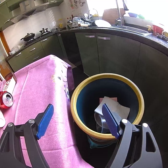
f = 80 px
Which is closest to the camera between the carton at [9, 84] and the spot at pixel [13, 75]?
That's the carton at [9, 84].
Compare the depth of the spot at pixel [39, 126] and the spot at pixel [101, 66]; which is closer to the camera?
Should be the spot at pixel [39, 126].
How far from the camera would you say the spot at pixel [59, 39] is?
Maybe 58.4 inches.
